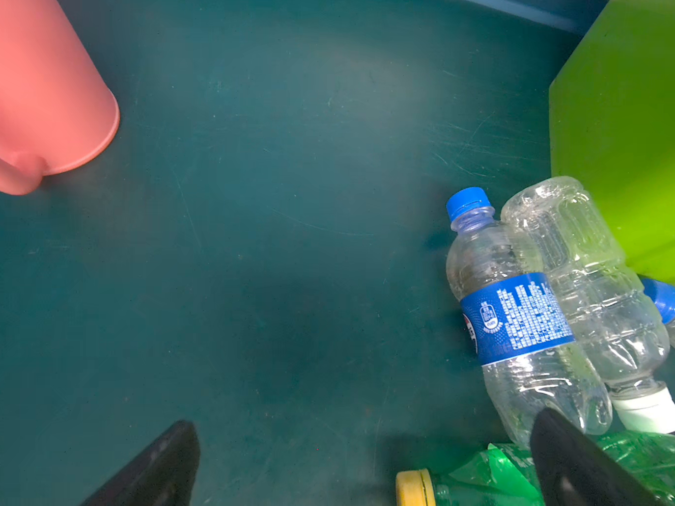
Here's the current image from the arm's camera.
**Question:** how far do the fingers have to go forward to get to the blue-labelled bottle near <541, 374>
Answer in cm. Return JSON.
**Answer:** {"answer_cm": 7}

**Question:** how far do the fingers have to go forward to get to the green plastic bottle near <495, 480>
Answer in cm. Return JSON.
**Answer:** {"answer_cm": 5}

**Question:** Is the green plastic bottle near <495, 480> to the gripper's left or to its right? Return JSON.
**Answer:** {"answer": "right"}

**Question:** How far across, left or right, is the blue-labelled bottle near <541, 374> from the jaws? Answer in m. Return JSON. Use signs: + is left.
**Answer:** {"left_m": -0.10}

